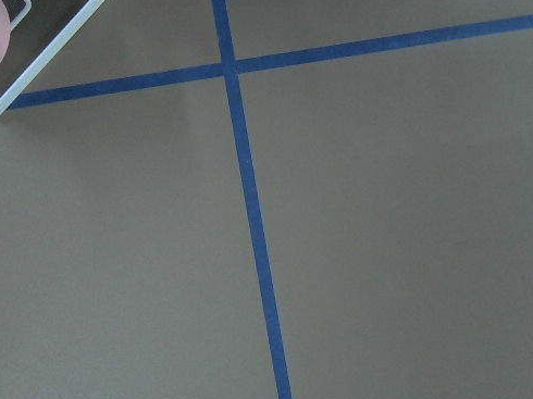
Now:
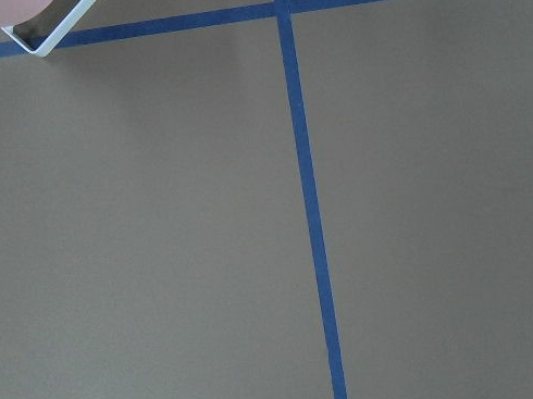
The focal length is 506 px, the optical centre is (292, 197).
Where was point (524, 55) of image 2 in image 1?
[470, 111]
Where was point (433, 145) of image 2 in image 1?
[381, 199]
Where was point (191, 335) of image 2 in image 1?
[143, 390]
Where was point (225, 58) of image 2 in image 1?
[174, 117]
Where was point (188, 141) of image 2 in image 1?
[138, 198]
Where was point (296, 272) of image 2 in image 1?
[247, 326]
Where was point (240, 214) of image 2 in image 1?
[191, 270]
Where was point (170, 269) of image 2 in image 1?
[121, 324]
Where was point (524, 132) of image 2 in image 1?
[472, 185]
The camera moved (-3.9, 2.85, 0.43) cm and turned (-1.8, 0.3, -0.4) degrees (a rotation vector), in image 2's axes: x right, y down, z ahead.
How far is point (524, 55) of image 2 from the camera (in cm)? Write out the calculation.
In image 1: (470, 111)
Lens distortion: small
Corrected for the turn = (470, 111) rotated by (1.8, -0.3, 0.4) degrees = (469, 96)
Disparity in x = 469 - 524 = -55 px
Pixels from centre = 469 - 292 = 177 px
Depth = (focal length * move right - pixels from centre * move ahead) / disparity = (506 * (-3.9) - 177 * 0.43) / (-55) = (-1973.4 - 76.11) / (-55) = -2049.51 / (-55) = 37.3 cm
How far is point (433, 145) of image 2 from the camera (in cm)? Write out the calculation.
In image 1: (381, 199)
Lens distortion: small
Corrected for the turn = (381, 199) rotated by (1.8, -0.3, 0.4) degrees = (378, 184)
Disparity in x = 378 - 433 = -55 px
Pixels from centre = 378 - 292 = 86 px
Depth = (focal length * move right - pixels from centre * move ahead) / disparity = (506 * (-3.9) - 86 * 0.43) / (-55) = (-1973.4 - 36.98) / (-55) = -2010.38 / (-55) = 36.6 cm
